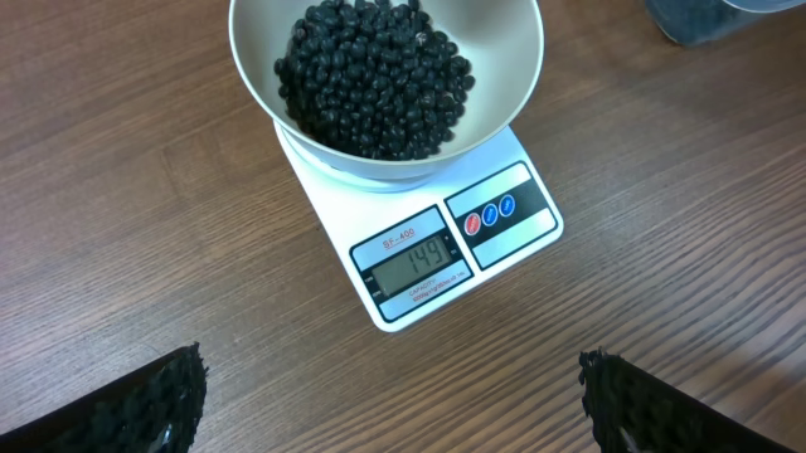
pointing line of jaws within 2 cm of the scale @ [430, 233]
no
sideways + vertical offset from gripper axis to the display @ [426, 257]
1.5 cm right, 6.6 cm down
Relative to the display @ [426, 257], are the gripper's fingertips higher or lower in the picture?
lower
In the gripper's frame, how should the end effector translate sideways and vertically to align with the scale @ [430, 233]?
1.8 cm right, 5.3 cm down
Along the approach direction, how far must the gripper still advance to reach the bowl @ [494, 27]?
22.2 cm
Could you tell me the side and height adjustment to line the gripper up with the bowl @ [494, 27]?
5.8 cm right, 7.3 cm up
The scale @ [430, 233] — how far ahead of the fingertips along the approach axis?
17.5 cm
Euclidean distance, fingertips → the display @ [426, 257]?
17.9 cm
